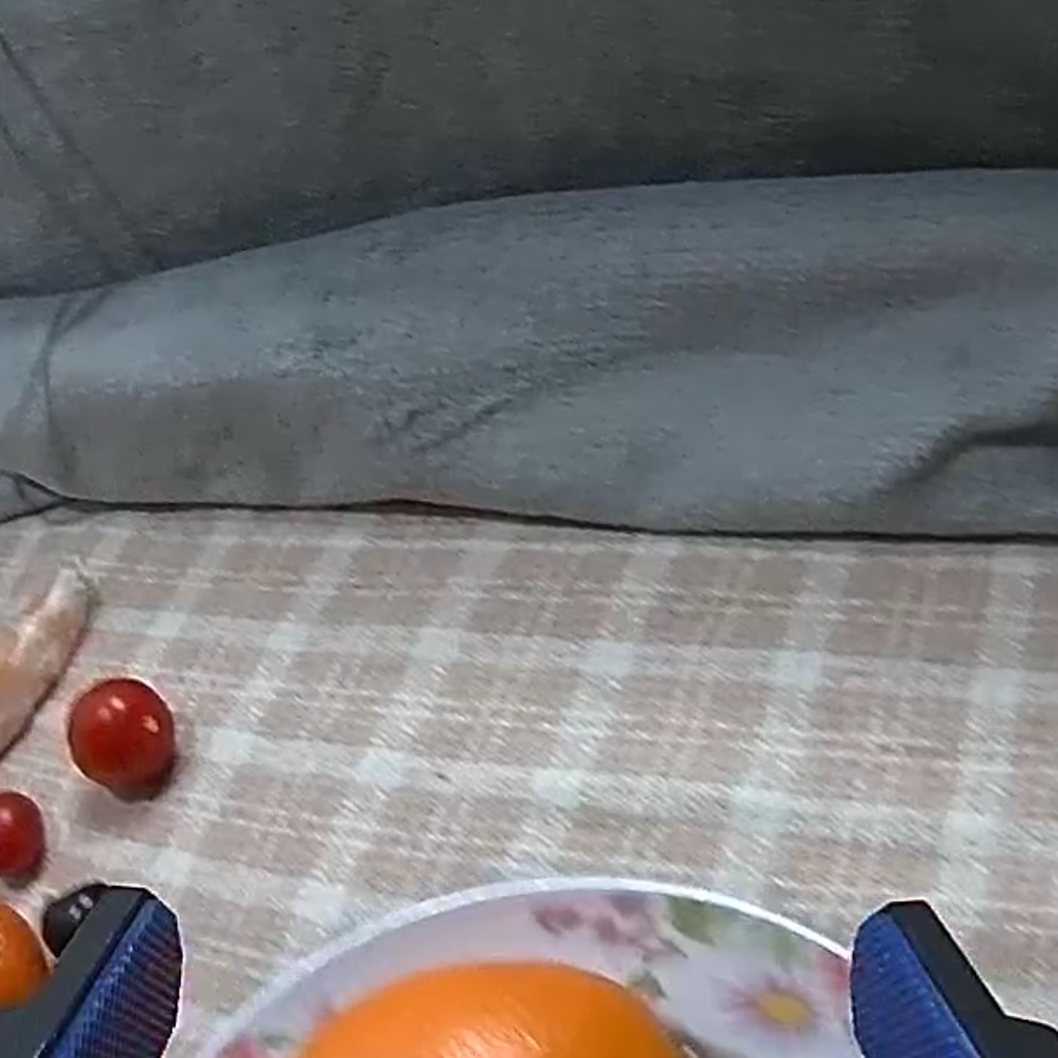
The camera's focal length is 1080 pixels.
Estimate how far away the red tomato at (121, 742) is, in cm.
30.1
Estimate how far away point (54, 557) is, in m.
0.372
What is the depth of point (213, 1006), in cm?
24.8
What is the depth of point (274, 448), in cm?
32.4
